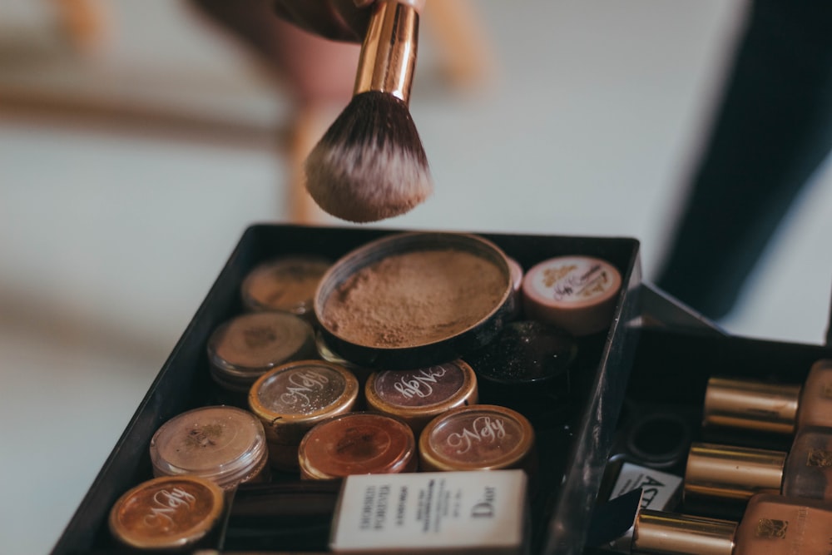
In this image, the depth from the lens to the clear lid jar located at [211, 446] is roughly 41 centimeters.
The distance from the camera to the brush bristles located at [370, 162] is 39 centimeters.
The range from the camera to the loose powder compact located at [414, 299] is 45 centimeters.
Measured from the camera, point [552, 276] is 46 centimeters away.
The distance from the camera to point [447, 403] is 41 centimeters.
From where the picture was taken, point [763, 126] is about 58 centimeters away.
